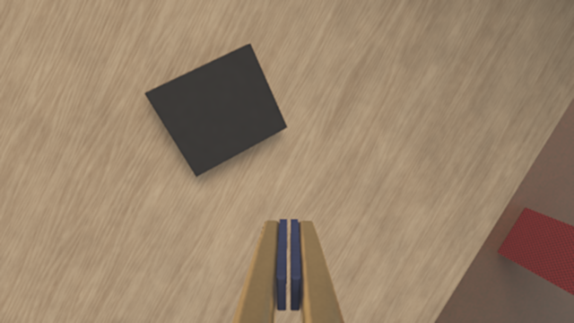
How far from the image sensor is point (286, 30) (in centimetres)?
31.6

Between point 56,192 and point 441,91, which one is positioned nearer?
point 56,192

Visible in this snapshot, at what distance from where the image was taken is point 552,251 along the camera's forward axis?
139.7cm

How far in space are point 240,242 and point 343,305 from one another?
0.644ft

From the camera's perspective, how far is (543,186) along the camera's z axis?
1.571 m

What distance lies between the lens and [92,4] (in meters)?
0.256

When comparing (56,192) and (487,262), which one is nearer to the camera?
(56,192)

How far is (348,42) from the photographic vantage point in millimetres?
343

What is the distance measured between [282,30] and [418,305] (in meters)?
0.472

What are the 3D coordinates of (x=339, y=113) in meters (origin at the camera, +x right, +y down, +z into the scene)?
(0.061, -0.056, 0.363)

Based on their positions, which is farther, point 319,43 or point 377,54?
point 377,54

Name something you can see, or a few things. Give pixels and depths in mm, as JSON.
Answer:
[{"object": "box", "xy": [218, 109], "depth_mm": 294}]

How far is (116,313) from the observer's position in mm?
336

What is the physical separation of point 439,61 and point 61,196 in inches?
17.47

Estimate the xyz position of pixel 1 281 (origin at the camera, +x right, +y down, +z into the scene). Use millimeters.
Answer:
(-266, 111, 289)

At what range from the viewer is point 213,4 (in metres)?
0.287

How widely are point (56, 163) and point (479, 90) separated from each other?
0.505 m

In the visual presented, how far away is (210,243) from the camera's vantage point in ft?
1.153
